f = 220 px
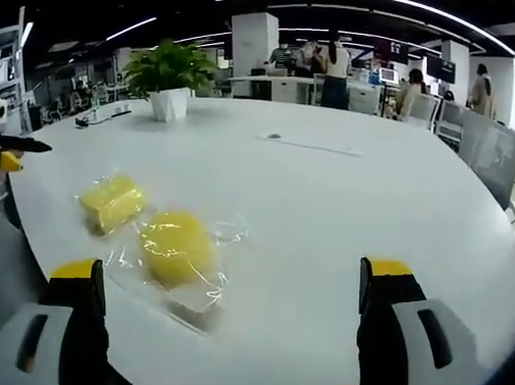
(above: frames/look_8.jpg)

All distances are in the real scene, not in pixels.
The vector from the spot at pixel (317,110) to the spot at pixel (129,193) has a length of 98 centimetres.
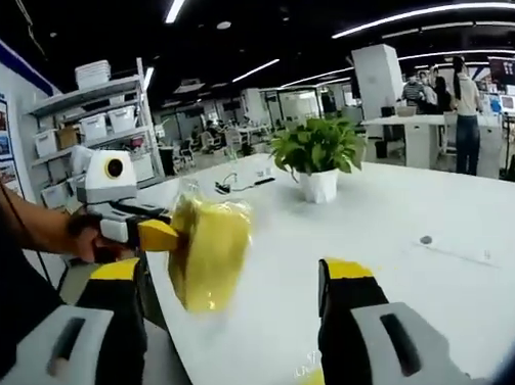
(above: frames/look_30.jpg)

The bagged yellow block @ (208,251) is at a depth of 13 centimetres.
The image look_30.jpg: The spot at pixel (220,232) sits 13 centimetres from the camera.
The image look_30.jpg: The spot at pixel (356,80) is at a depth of 462 centimetres.
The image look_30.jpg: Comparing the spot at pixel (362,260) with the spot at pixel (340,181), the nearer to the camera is the spot at pixel (362,260).
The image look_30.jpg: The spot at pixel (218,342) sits 32 centimetres from the camera.
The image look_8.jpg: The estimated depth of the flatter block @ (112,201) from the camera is 25 centimetres.
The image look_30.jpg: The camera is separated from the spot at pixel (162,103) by 510 centimetres.
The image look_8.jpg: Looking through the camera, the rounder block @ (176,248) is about 20 centimetres away.
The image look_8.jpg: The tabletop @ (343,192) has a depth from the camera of 36 centimetres.
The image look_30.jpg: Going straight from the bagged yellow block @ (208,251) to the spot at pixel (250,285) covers 38 centimetres.
